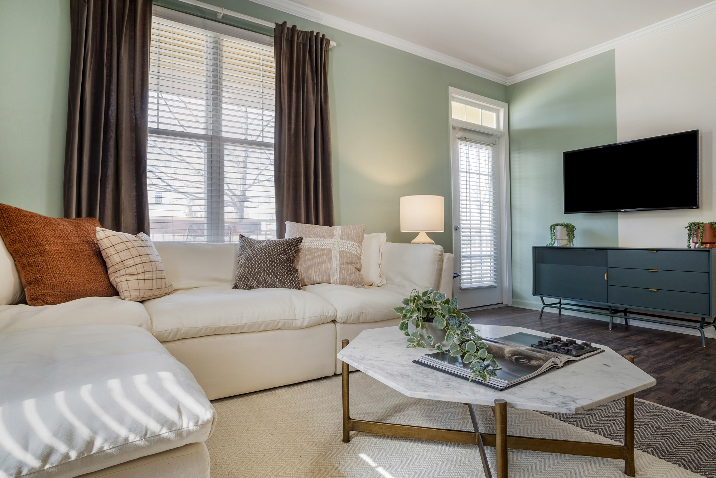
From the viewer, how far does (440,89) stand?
4.16 metres

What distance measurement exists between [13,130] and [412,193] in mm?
3047

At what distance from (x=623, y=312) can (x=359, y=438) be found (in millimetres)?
3276

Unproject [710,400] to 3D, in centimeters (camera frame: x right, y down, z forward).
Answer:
(169, 78, 189)

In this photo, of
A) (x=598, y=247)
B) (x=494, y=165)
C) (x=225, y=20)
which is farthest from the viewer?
(x=494, y=165)

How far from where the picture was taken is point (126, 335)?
4.38 ft

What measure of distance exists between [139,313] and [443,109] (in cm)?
352

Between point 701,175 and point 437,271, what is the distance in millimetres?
2542

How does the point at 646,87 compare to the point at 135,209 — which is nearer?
the point at 135,209

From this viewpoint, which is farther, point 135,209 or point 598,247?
point 598,247

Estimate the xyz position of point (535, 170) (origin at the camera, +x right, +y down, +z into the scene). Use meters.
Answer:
(2.00, -0.77, 4.44)

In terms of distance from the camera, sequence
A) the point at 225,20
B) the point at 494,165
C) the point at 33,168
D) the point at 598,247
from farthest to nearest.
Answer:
1. the point at 494,165
2. the point at 598,247
3. the point at 225,20
4. the point at 33,168

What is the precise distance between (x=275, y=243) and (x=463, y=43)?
2.87m

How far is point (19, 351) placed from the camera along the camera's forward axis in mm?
1080

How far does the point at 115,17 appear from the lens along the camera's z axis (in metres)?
2.48

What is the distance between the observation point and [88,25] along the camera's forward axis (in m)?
2.40

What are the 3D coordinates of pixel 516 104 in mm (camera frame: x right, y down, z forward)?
(1887, -1599, 4676)

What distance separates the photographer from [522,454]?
4.66ft

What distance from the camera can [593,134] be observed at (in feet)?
12.9

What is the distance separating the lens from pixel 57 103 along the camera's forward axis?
2.38m

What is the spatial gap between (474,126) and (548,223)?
1350 mm

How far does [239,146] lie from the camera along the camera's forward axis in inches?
120
